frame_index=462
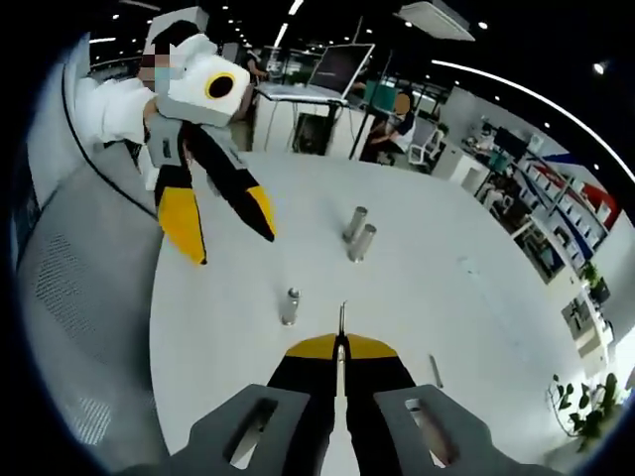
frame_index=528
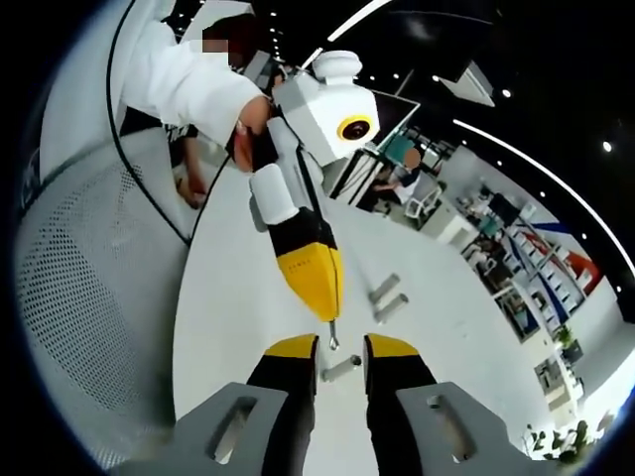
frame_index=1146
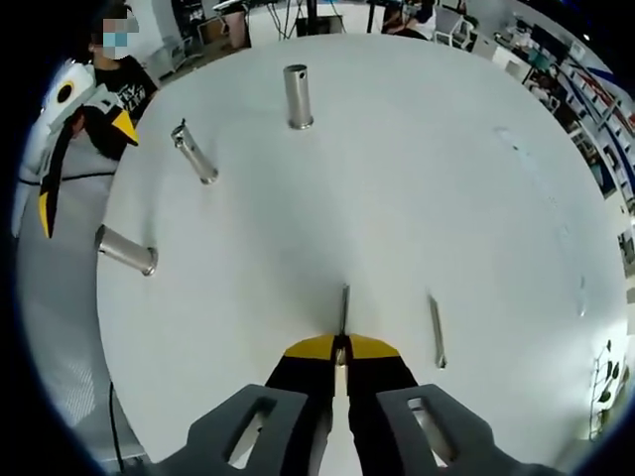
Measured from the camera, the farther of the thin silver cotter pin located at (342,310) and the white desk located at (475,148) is the white desk.
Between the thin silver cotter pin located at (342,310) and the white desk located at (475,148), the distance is 22.8 centimeters.
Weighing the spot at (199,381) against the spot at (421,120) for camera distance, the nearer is the spot at (199,381).
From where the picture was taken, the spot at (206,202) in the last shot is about 15.9 centimeters away.
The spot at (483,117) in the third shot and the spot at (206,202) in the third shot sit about 37.4 centimeters from each other.
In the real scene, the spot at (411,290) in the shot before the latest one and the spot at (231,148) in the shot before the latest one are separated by 45.4 centimeters, point to point.
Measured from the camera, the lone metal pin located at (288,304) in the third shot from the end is 20.2 centimeters away.
